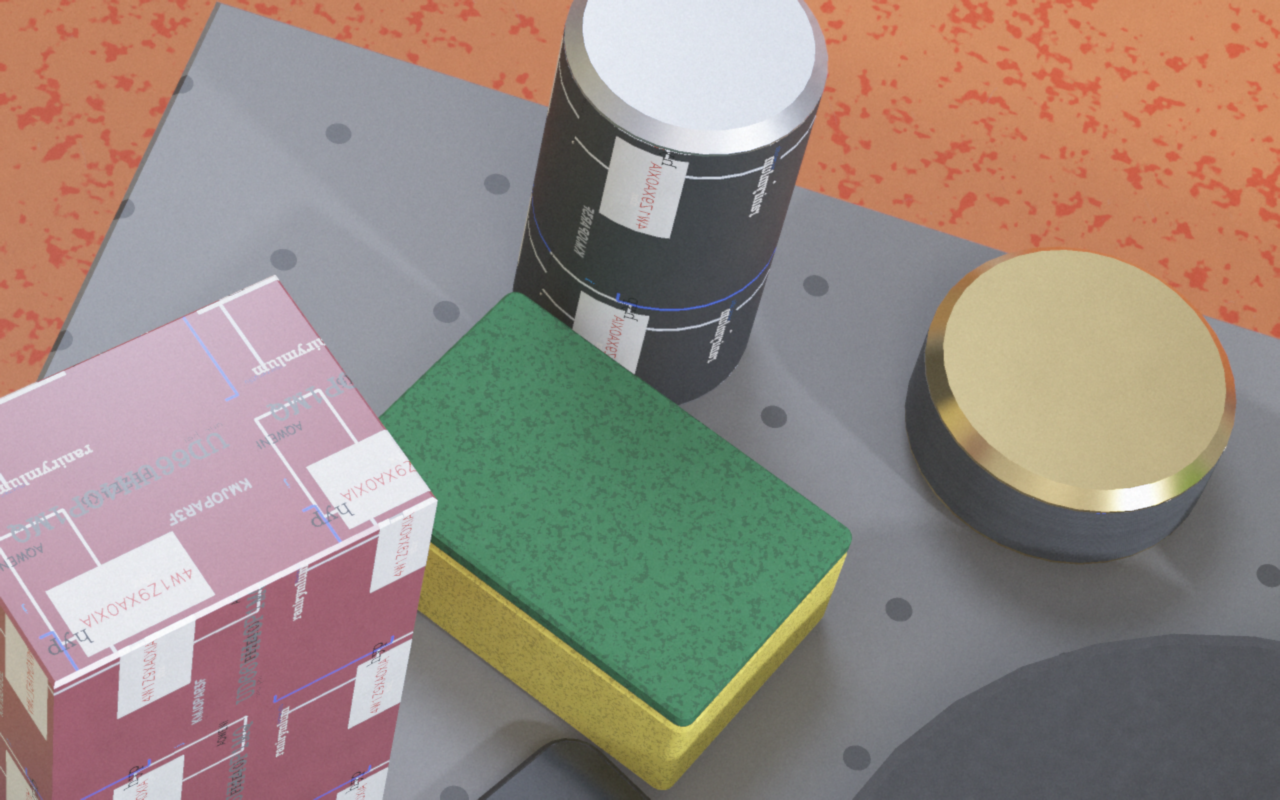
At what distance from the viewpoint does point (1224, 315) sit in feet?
5.83

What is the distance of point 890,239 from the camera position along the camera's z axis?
3.288 feet

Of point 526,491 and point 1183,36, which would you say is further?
point 1183,36

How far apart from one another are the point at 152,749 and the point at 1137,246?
1105 millimetres

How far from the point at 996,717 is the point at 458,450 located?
0.15m

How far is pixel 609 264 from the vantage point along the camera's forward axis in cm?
90.2

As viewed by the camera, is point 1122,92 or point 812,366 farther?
point 1122,92

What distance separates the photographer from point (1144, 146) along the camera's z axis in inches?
72.11

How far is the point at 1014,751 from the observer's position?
88.4cm

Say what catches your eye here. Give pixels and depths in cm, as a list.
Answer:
- can [670, 178]: 86.7 cm

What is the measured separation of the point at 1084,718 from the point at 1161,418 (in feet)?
0.30

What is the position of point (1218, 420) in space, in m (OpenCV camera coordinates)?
(0.153, 0.005, 0.940)

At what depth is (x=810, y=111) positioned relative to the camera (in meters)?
0.87

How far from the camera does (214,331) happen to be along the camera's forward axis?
761mm

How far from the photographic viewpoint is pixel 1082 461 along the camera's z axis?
0.93 meters

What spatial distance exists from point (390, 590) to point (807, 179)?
40.93 inches

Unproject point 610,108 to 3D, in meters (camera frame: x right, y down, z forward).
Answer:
(-0.007, -0.071, 0.860)

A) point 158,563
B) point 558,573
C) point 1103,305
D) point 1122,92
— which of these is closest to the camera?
point 158,563
